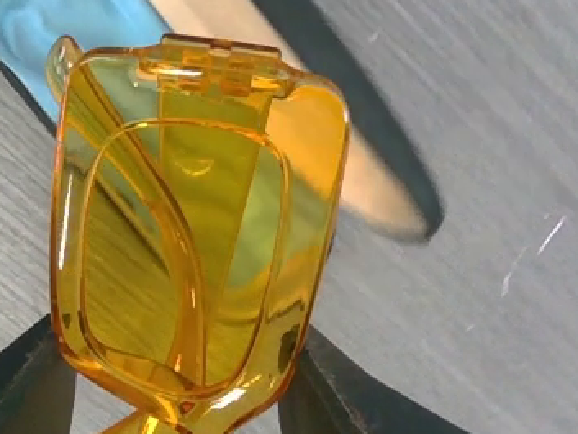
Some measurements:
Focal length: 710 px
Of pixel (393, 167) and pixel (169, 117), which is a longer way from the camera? pixel (393, 167)
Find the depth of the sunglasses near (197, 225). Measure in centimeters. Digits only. 12.2
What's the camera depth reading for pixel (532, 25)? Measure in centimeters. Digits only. 28.3
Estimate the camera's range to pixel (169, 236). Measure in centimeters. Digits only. 12.2
